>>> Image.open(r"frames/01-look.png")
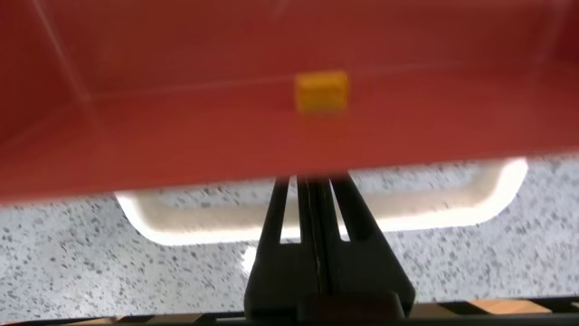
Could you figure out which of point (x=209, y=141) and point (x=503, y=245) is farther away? point (x=503, y=245)
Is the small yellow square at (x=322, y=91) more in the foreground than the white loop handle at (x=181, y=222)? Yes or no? yes
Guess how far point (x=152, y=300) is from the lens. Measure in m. 0.190 metres
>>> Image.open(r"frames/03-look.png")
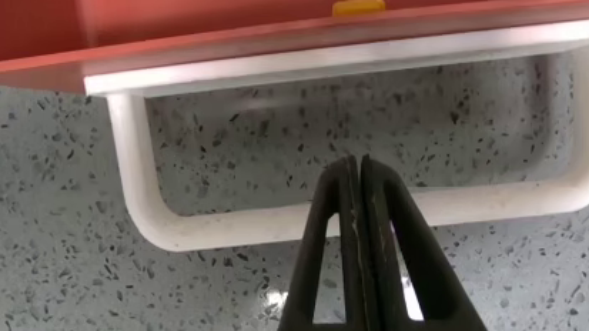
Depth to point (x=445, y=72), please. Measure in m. 0.166 metres
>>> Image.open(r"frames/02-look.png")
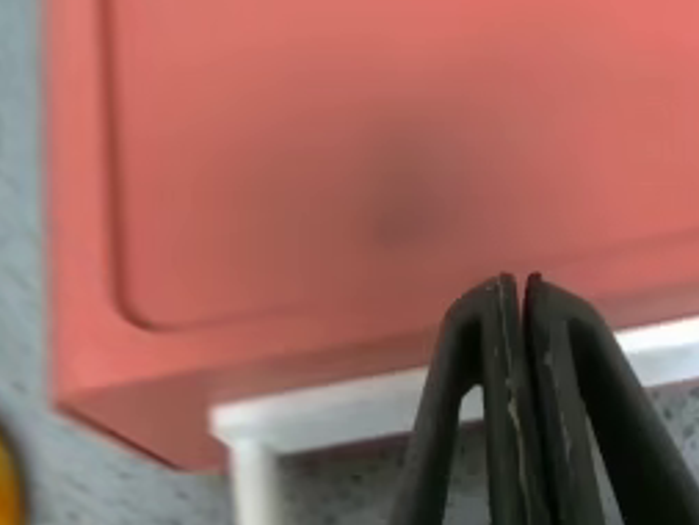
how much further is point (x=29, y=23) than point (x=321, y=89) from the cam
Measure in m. 0.118 metres
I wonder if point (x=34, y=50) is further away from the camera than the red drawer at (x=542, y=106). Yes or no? yes
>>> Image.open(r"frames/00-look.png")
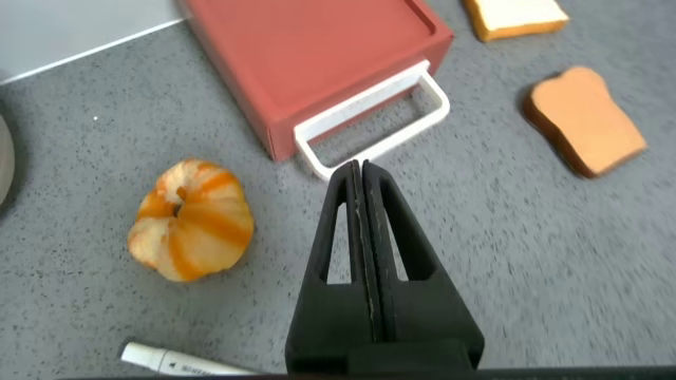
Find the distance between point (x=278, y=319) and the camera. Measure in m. 0.293 metres
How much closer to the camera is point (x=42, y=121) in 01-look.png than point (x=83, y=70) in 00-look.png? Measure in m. 0.267 metres
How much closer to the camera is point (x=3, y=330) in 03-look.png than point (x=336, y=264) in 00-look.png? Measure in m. 0.130 metres
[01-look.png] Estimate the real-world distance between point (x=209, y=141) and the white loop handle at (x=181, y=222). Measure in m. 0.056 metres
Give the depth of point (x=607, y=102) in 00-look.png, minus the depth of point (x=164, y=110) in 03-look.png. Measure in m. 0.194 metres
